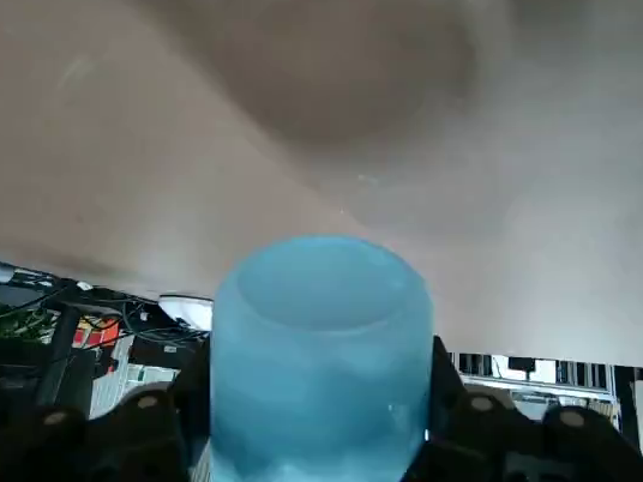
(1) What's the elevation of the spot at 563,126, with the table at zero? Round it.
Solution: 0 inches.
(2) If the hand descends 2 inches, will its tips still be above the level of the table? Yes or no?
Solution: Yes.
